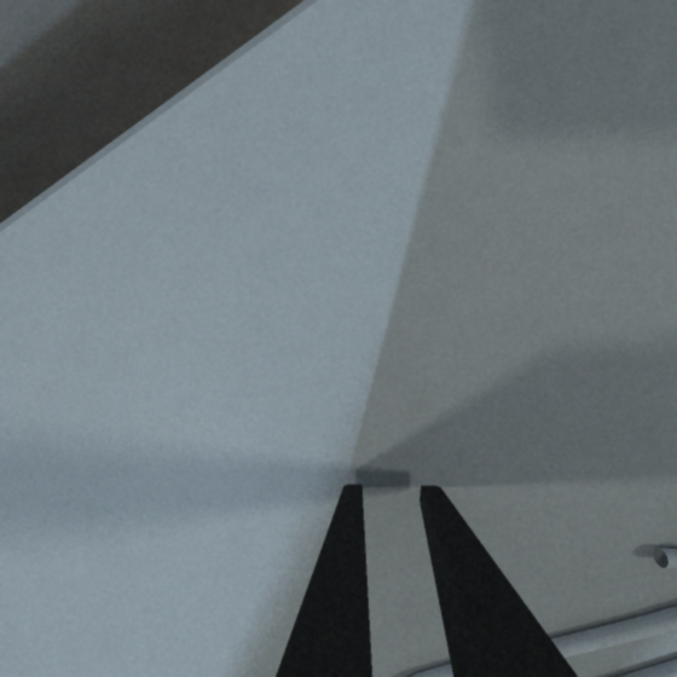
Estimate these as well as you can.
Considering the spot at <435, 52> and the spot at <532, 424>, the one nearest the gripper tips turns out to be the spot at <532, 424>.
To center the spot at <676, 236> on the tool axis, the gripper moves 5cm to the right and 6cm up.
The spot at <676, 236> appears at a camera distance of 8cm.
